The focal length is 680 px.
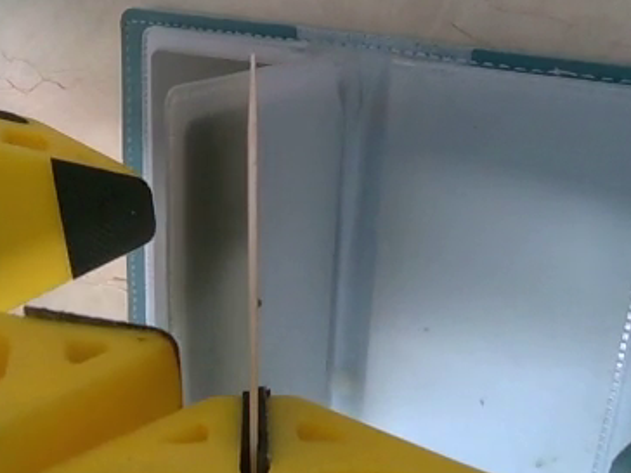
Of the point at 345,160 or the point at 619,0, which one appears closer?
the point at 619,0

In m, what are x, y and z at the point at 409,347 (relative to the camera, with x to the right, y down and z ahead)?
(0.022, 0.026, 0.170)

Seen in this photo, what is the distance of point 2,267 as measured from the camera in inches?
5.58

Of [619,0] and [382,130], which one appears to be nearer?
[619,0]

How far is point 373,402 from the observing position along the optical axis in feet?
0.594

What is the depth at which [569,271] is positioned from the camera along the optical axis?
0.144 meters

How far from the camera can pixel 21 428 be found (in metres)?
0.072

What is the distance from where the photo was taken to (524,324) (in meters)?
0.153

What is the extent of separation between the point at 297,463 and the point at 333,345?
103 mm

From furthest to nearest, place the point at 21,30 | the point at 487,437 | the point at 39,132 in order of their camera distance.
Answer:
the point at 21,30 > the point at 487,437 > the point at 39,132

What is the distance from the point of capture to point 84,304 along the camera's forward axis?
0.797 feet

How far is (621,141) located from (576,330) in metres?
0.041

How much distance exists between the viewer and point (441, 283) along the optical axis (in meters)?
0.160

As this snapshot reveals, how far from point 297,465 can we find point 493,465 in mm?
108

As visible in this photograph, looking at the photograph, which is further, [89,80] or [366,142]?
[89,80]

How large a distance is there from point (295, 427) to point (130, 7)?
144 mm

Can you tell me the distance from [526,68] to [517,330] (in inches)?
2.22

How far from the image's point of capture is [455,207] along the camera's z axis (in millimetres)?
152

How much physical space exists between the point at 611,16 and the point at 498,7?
20 mm

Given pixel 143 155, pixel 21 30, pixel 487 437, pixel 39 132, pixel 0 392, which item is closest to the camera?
pixel 0 392

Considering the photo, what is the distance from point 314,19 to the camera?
157mm

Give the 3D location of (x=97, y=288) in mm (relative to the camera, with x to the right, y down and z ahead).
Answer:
(-76, 18, 235)

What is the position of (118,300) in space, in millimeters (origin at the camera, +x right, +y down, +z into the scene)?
(-68, 22, 231)
